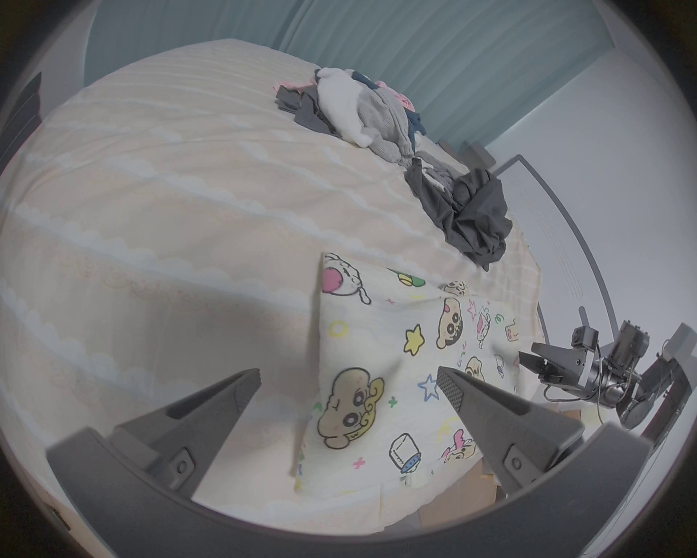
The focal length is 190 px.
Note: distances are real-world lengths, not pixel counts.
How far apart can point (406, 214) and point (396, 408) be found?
277 mm

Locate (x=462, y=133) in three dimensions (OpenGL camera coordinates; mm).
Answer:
(985, 1263, -1217)

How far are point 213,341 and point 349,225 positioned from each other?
172 millimetres

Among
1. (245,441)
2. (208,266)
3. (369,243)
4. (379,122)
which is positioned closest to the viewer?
(245,441)

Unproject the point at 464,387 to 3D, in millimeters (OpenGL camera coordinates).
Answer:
(48, -45, -64)

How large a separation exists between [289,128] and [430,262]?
0.301 metres

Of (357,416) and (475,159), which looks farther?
(475,159)

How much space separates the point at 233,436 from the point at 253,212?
0.169 metres

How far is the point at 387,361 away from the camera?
0.365 ft

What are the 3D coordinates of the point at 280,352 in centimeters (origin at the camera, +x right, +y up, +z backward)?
(-4.6, -5.1, -12.0)

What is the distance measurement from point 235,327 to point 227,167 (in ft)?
0.507

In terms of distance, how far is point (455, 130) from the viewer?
1.197 metres

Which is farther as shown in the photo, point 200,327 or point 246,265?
point 246,265

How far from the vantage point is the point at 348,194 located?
0.233m

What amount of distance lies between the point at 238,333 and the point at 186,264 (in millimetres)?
62

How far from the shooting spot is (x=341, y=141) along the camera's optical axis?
0.949 feet

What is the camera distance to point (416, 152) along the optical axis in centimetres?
45.9

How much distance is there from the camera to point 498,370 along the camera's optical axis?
18.6 cm

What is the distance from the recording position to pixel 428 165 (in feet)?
1.423

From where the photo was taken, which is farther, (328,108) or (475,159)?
(475,159)

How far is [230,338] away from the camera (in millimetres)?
106

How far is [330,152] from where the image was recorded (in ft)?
0.831

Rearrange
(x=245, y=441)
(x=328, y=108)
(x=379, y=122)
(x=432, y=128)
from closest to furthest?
(x=245, y=441) < (x=328, y=108) < (x=379, y=122) < (x=432, y=128)
